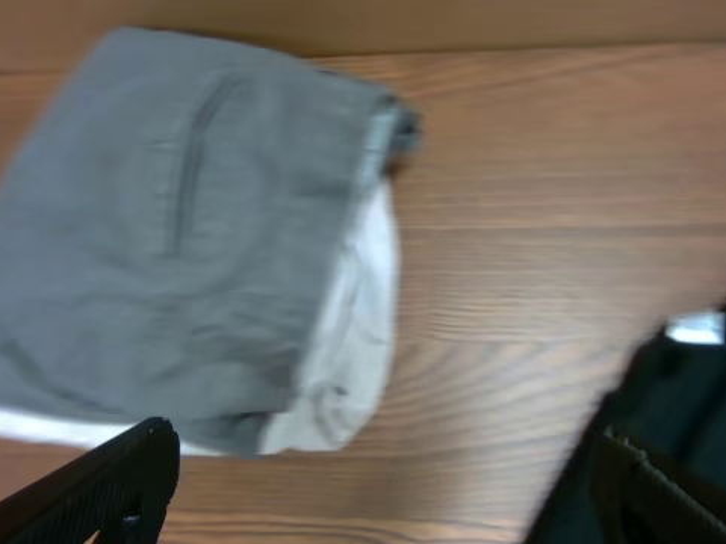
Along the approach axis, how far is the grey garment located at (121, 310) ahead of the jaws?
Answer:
I'd say 16.8cm.
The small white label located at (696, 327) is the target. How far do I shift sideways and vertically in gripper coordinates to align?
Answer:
The gripper should go 22.2cm right and 11.7cm down.
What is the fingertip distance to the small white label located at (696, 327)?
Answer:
I'd put it at 33.8cm.
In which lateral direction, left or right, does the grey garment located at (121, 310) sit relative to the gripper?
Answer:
Left, I think.
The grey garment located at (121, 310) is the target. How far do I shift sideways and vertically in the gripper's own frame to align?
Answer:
You'd move 15.0cm left and 6.9cm down.
